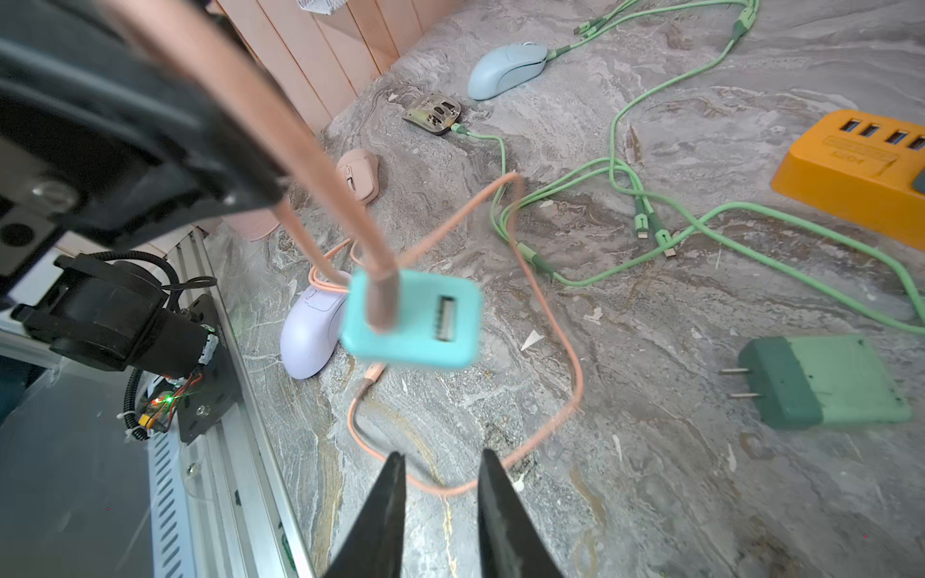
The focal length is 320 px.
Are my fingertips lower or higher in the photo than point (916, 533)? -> In the photo, the fingertips appear higher than point (916, 533).
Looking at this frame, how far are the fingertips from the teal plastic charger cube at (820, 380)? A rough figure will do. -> The gap is 20cm.
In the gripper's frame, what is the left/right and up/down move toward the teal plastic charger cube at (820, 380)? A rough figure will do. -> The gripper should go 18cm to the right and 2cm down.
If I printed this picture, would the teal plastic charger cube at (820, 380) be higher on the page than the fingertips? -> Yes.
